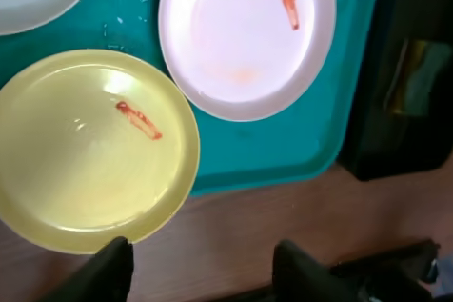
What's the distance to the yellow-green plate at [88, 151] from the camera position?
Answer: 286 millimetres
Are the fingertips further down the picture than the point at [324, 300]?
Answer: no
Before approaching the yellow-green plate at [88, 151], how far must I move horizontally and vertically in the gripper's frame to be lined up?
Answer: left by 106 millimetres, down by 61 millimetres
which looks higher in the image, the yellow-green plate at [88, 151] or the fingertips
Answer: the yellow-green plate at [88, 151]
